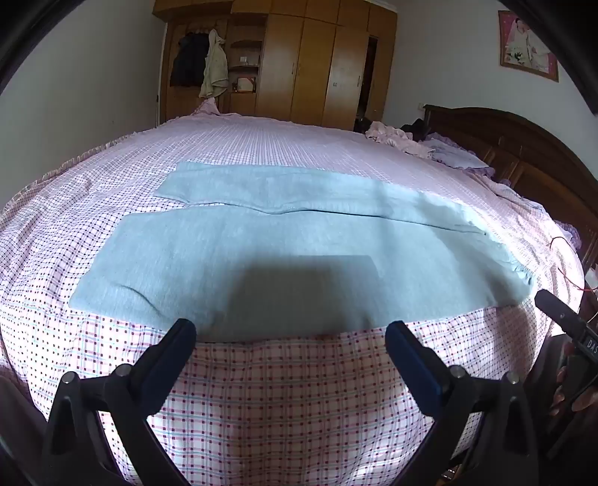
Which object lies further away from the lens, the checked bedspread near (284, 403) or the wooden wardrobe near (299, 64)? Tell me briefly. I think the wooden wardrobe.
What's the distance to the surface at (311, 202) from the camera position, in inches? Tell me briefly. Roughly 11.2 inches from the viewpoint.
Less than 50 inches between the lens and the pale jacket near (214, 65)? No
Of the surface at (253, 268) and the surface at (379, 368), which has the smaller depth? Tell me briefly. The surface at (379, 368) sits closer.
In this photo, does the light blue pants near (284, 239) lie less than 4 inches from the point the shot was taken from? No
